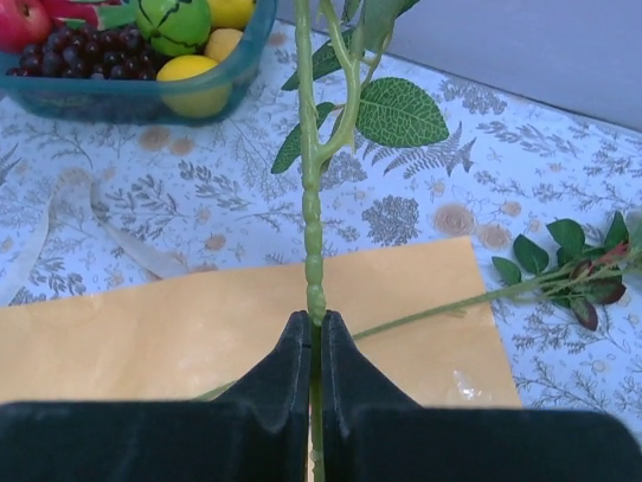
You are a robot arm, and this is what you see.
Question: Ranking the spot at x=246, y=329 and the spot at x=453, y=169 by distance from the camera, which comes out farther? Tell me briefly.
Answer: The spot at x=453, y=169, I'd say.

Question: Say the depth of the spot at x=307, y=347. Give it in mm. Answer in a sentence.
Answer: The depth is 108 millimetres.

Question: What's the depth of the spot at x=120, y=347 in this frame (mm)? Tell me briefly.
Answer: 423 millimetres or so.

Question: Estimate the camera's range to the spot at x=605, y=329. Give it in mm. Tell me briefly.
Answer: About 386 millimetres.

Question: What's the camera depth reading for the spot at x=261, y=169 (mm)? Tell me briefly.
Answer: Somewhere near 515 millimetres.

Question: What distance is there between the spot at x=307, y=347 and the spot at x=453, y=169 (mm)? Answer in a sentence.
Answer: My estimate is 416 millimetres.

